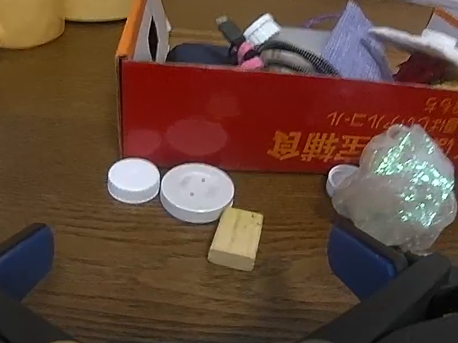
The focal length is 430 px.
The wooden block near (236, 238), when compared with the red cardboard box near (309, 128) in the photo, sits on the left.
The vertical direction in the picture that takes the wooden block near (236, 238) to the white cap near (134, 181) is up.
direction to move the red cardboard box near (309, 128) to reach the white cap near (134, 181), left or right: left
